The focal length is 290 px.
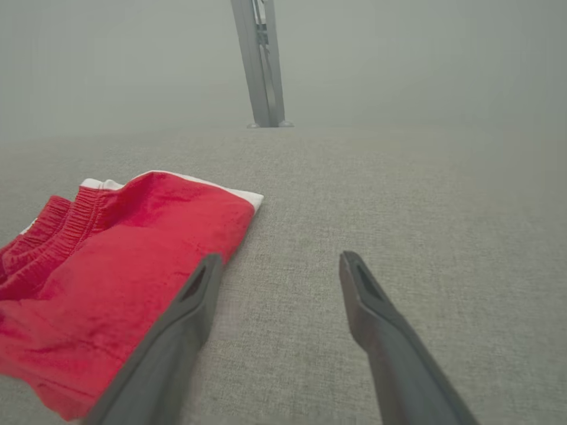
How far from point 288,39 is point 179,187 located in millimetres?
483

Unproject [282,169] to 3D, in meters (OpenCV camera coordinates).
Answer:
(-0.002, -0.044, 0.301)

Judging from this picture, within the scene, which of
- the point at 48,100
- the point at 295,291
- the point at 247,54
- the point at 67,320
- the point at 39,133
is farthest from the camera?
the point at 39,133

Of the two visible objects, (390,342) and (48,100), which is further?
(48,100)

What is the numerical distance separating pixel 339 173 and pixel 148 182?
171 millimetres

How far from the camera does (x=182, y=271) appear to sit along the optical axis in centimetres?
16.8

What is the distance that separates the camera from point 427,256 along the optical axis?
199 millimetres

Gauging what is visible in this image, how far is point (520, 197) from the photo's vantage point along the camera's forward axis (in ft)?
0.787

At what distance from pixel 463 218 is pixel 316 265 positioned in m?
0.123

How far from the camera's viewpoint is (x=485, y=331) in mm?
157

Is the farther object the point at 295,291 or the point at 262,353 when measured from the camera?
the point at 295,291

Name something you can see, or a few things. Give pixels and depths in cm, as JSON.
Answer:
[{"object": "garment", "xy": [123, 265], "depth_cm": 16.2}]

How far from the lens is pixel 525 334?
154mm

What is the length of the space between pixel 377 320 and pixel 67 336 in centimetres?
15.2

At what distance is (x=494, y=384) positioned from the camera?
0.453 ft

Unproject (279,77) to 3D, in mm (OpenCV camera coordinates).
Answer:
(-10, -283, 632)

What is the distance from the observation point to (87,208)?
20.6cm

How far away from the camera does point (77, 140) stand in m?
0.446
